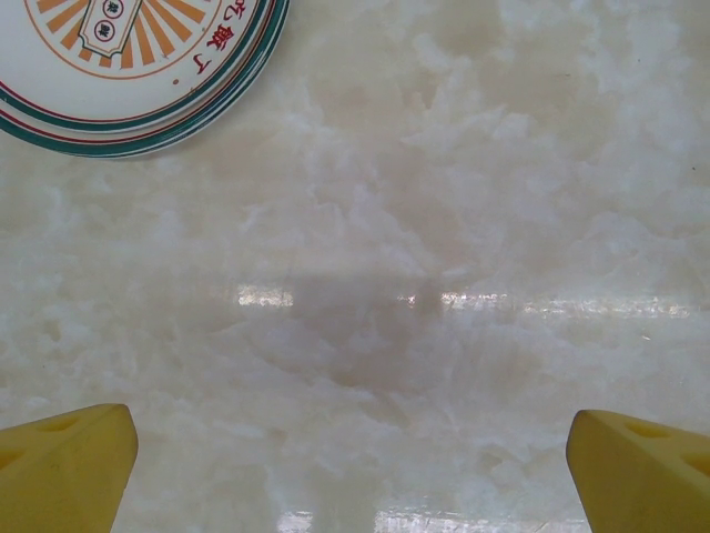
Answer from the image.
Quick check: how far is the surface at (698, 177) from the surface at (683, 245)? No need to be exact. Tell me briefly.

The distance is about 4 cm.

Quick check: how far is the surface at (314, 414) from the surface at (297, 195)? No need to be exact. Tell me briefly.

The distance is about 12 cm.

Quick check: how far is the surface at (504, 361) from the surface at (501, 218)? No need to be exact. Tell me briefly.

The distance is about 8 cm.

